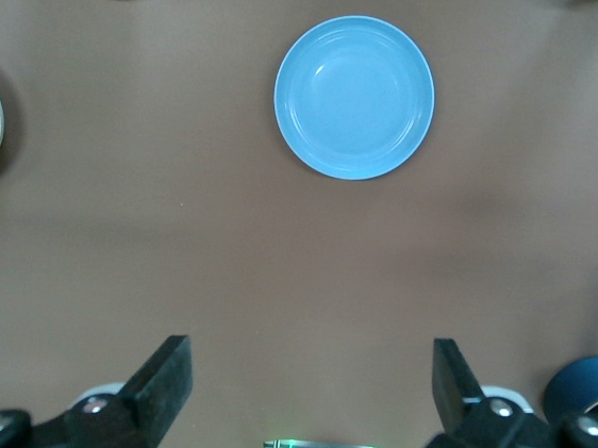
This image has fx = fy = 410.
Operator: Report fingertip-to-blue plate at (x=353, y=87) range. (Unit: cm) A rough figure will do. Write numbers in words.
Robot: forty-two centimetres
